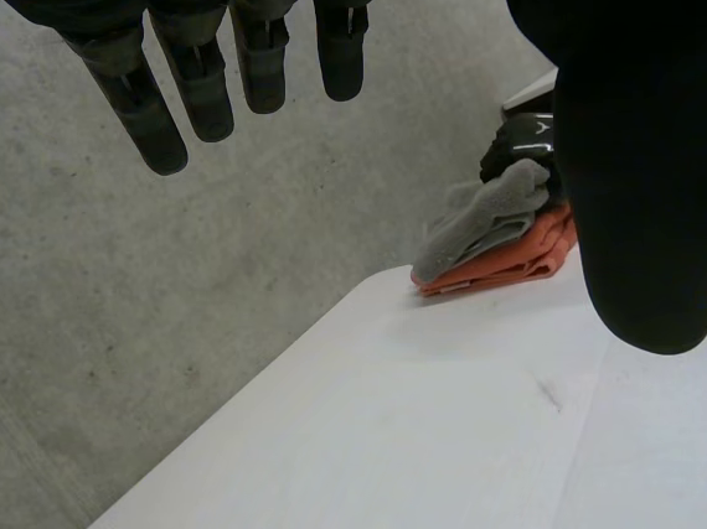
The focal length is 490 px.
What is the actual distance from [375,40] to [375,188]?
40.5 cm

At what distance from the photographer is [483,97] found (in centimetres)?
162.0

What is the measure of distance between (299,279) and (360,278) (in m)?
0.167

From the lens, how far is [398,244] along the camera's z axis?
1.137 metres

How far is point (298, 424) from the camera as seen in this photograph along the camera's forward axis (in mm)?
561

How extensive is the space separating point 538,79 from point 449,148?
0.821m

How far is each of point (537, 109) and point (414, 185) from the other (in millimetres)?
836

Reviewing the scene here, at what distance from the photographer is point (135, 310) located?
67.7cm

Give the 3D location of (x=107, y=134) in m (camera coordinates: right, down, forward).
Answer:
(-0.352, -0.186, 0.698)

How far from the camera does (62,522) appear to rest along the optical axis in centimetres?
56.7

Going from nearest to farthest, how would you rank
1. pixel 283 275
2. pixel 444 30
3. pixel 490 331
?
pixel 490 331, pixel 283 275, pixel 444 30

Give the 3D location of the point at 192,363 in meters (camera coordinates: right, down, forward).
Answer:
(-0.239, 0.148, 0.723)

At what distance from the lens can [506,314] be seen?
22.38 inches

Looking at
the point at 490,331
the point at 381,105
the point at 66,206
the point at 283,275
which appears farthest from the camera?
the point at 381,105

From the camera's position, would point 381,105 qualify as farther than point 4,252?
Yes

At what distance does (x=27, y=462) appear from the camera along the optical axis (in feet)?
1.820

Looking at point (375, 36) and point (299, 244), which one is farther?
point (375, 36)

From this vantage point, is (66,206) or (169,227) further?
(169,227)

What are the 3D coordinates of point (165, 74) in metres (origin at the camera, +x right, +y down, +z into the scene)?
(-0.299, -0.302, 0.779)

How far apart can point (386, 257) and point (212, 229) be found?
1.418 ft

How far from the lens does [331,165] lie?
1.024 m

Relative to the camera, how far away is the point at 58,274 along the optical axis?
0.618 meters

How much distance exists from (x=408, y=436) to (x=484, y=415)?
0.236 feet
